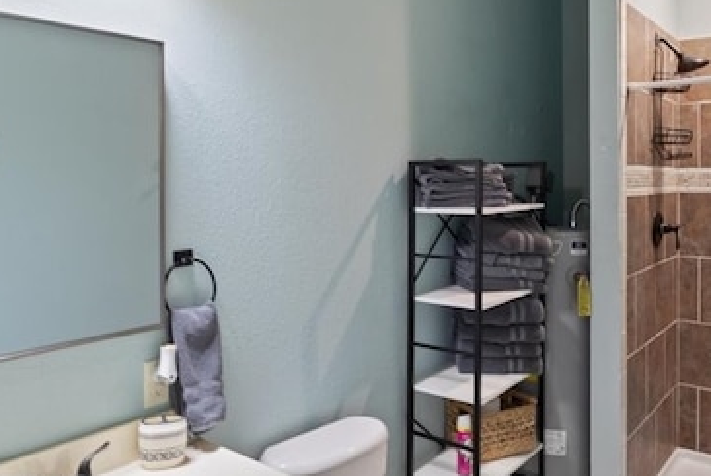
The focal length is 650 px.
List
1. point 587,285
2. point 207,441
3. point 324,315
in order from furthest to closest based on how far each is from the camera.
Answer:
point 587,285 > point 324,315 > point 207,441

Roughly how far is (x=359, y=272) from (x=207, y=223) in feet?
2.13

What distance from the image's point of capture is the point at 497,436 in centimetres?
248

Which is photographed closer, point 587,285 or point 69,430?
point 69,430

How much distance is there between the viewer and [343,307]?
6.94 ft

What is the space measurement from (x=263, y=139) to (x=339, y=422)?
89 cm

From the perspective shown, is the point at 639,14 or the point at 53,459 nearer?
the point at 53,459

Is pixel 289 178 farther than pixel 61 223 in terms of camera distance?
Yes

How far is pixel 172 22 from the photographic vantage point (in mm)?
1548

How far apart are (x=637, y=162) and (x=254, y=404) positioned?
72.8 inches

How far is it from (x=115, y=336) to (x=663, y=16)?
2.78 meters

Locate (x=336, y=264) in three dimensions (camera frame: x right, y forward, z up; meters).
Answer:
(-0.06, 2.08, -0.08)

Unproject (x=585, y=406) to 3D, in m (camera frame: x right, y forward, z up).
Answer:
(0.93, 2.67, -0.67)

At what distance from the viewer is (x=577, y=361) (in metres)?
2.65

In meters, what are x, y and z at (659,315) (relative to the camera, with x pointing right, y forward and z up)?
(1.41, 3.03, -0.35)

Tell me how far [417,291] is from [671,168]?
5.20ft

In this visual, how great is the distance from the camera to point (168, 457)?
1.51m

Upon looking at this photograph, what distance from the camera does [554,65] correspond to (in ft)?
11.2

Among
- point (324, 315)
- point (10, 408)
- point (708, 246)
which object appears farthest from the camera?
point (708, 246)

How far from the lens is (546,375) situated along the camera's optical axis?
8.78 ft

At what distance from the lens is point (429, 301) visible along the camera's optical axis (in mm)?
2316

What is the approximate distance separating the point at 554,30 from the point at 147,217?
2667 mm

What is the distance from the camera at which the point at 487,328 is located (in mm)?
2403
